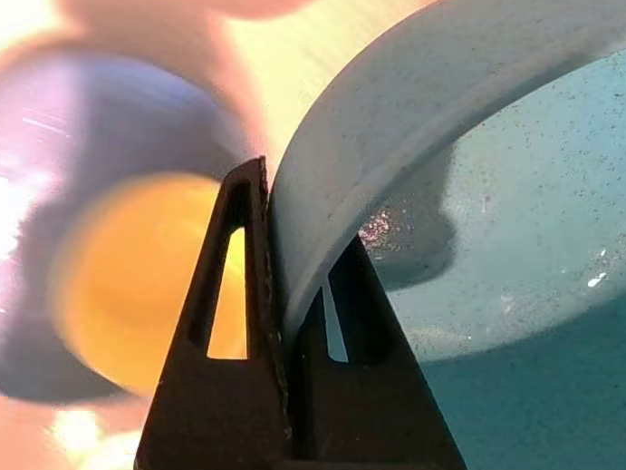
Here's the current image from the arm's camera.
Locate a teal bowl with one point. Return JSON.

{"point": [555, 237]}

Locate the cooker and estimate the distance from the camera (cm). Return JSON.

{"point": null, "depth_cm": null}

